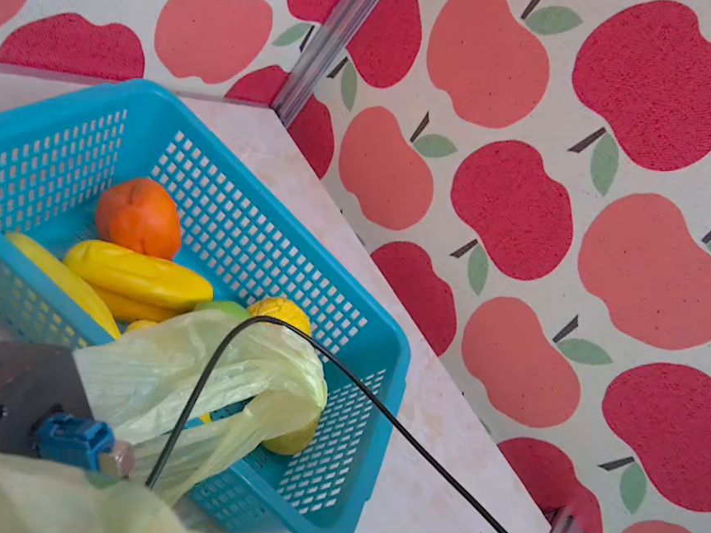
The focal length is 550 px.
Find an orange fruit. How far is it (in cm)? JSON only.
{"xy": [137, 210], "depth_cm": 47.0}
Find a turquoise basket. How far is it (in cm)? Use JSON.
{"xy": [21, 173], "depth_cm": 40.9}
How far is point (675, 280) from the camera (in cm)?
66.2
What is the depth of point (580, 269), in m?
0.722
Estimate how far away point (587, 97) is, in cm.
68.1
